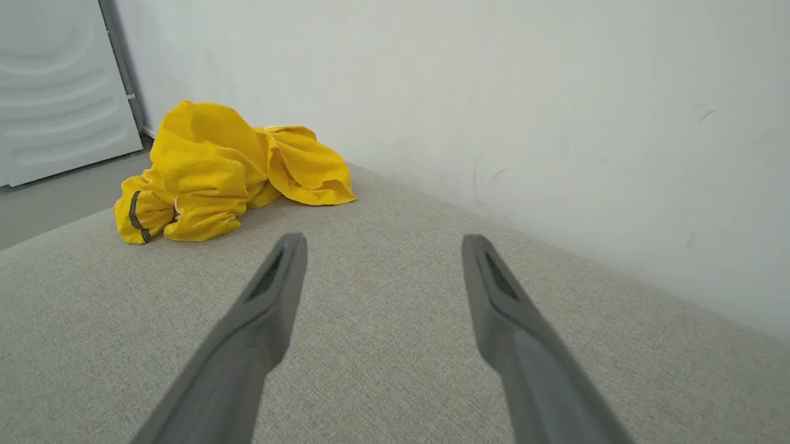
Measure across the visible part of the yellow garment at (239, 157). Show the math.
Real span: about 20.3 cm
Edge pixels: (121, 189), (315, 138)
Span in pixels = sqrt((315 - 121)^2 + (189 - 138)^2) = 201 px
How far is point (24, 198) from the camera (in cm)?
125.4
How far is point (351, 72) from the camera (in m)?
0.675
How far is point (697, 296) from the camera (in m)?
0.419
